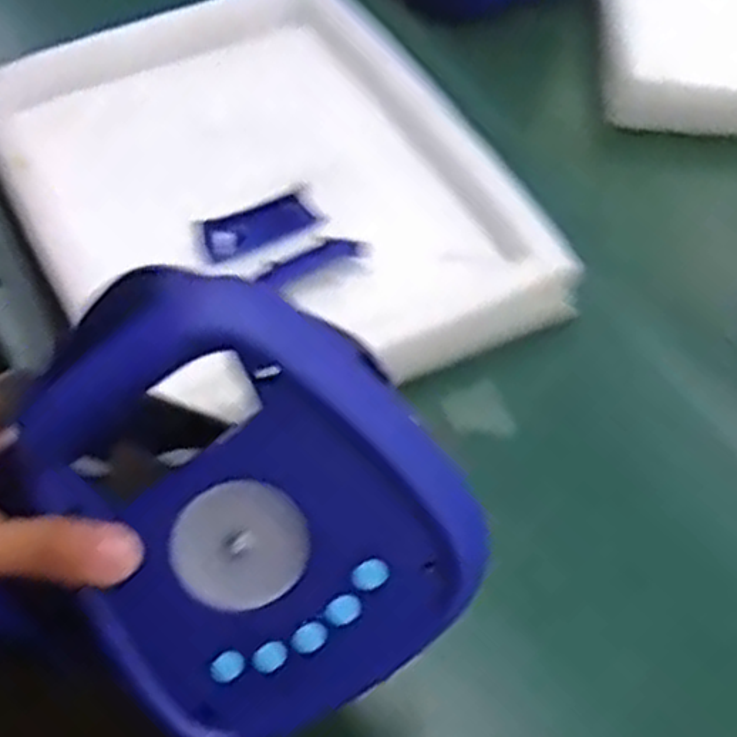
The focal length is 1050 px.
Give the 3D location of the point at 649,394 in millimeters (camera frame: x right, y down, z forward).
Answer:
(168, 19, 674)

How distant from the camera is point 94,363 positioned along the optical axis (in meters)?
0.41

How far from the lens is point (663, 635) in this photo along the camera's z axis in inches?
22.60

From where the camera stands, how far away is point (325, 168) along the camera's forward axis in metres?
0.76

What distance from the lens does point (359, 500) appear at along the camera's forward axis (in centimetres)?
41.4

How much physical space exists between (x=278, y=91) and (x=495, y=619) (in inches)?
16.15

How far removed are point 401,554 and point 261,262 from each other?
314mm

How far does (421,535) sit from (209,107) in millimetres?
441

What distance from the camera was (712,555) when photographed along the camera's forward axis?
0.61 meters

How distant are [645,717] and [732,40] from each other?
0.59 meters

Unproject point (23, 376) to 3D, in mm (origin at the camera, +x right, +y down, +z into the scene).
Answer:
(-148, 3, 438)

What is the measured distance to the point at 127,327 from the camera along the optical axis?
0.41 m

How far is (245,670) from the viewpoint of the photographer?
1.358ft

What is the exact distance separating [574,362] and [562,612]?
0.17 metres

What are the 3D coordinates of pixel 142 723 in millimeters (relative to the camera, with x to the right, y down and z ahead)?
(-194, 307, 862)

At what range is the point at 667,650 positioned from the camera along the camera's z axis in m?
0.57

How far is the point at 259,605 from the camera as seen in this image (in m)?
0.41
